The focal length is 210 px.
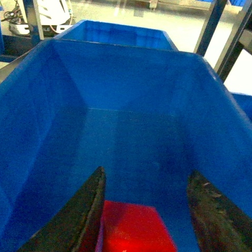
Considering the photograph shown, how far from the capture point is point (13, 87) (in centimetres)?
28.3

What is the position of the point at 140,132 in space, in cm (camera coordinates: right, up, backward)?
(3.2, -1.6, -48.1)

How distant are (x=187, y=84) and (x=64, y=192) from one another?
0.329m

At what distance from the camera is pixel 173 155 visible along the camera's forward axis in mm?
433

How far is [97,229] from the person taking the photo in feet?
0.262

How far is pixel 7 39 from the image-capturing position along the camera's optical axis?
0.871m

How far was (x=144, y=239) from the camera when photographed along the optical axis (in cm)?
8.2

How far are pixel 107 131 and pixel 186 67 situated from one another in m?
0.220

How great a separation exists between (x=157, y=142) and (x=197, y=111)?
0.365 ft

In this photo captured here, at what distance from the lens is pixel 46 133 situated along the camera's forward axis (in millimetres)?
428

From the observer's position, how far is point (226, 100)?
0.309 metres

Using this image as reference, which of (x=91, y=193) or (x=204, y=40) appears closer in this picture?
(x=91, y=193)

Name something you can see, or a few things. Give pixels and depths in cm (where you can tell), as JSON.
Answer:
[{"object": "red block", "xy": [133, 228], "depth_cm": 8.7}, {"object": "blue box", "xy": [127, 94]}]

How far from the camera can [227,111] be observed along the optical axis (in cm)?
29.8

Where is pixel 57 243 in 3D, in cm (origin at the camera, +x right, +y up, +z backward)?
(-2.0, -3.4, -6.0)

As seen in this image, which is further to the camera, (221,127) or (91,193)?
(221,127)

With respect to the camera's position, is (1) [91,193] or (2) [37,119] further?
(2) [37,119]

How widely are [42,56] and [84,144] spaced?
184mm
